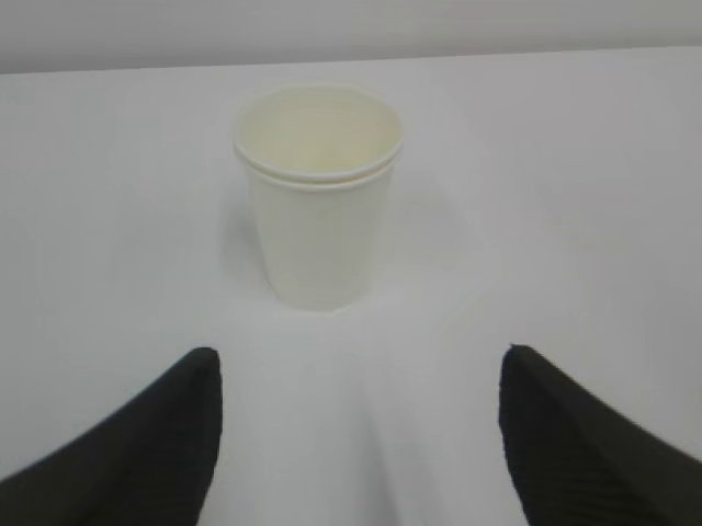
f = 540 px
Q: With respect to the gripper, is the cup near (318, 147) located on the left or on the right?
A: left
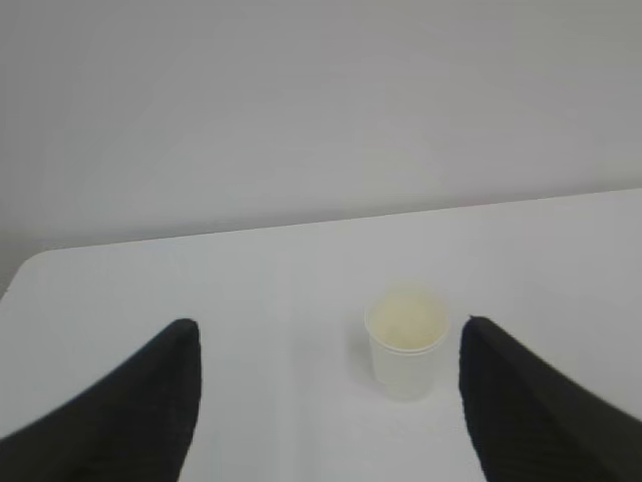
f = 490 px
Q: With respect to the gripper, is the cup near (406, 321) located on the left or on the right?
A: right
